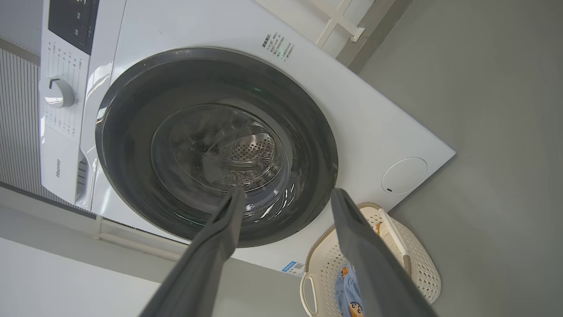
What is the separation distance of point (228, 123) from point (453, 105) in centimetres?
58.2

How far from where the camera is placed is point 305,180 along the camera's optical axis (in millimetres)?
471

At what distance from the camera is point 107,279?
3.972 feet

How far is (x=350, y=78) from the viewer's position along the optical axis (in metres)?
0.385

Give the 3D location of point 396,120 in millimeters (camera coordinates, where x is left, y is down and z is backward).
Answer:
(-227, -75, -438)

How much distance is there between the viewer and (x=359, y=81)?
39.0 centimetres

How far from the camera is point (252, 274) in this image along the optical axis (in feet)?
3.835

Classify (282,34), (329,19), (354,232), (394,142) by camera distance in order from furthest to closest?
1. (329,19)
2. (394,142)
3. (282,34)
4. (354,232)

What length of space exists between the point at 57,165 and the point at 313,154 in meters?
0.538

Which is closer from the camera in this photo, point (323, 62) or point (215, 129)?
point (323, 62)

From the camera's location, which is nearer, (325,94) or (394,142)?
(325,94)

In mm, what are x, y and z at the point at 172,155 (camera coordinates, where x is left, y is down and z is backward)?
(247, -7, -496)

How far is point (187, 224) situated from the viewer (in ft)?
1.777

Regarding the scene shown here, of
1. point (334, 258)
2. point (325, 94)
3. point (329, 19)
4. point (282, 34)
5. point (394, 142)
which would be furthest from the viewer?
point (329, 19)

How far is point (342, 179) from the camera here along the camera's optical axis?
517 millimetres

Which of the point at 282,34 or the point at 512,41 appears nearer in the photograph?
the point at 282,34

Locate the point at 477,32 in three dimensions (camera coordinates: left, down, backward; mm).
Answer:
(-555, -357, -600)

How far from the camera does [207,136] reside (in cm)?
48.1

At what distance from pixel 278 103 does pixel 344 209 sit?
301mm

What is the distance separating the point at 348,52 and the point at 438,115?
0.698 metres

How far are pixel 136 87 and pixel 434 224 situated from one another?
2.140 feet

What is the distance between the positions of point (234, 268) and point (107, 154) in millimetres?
1144

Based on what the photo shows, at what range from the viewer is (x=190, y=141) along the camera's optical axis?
480 mm
